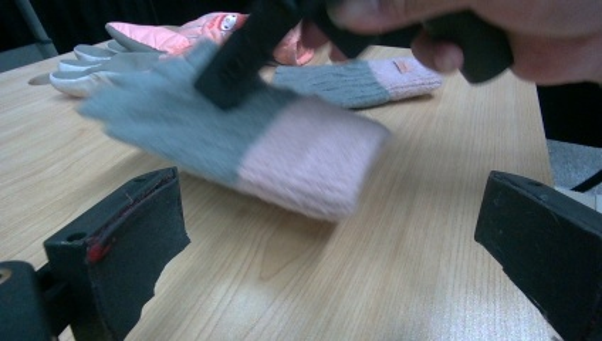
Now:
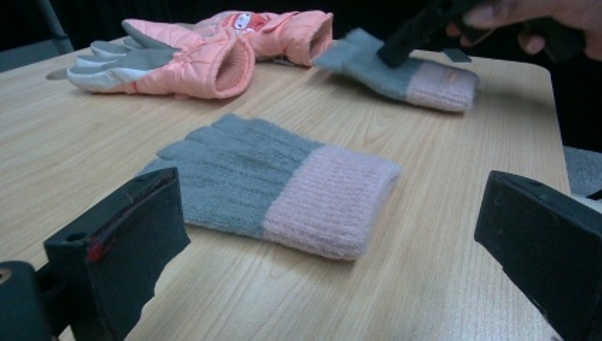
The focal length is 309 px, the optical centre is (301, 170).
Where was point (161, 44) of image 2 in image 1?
[146, 47]
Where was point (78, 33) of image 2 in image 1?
[62, 37]
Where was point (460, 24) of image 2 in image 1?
moved
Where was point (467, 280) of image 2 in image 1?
[455, 275]
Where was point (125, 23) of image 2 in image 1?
[109, 26]
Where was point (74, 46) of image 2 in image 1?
[58, 50]
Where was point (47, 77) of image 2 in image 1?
[30, 82]
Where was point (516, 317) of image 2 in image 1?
[502, 310]
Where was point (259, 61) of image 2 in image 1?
hidden
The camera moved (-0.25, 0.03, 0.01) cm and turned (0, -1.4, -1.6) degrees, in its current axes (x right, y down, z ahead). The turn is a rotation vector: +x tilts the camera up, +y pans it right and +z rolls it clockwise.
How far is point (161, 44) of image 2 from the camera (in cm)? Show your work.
In image 1: (146, 47)
Lens distortion: small
Corrected for the turn = (146, 47) rotated by (0, 1.4, 1.6) degrees = (159, 44)
Disparity in x = 159 − 161 = -2 px, too small to triangulate
Depth by eye ≈ 32.4 cm
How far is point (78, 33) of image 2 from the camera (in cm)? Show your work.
In image 1: (62, 37)
Lens distortion: small
Corrected for the turn = (62, 37) rotated by (0, 1.4, 1.6) degrees = (78, 33)
Disparity in x = 78 − 78 = 0 px, too small to triangulate
Depth by eye ≈ 134.6 cm
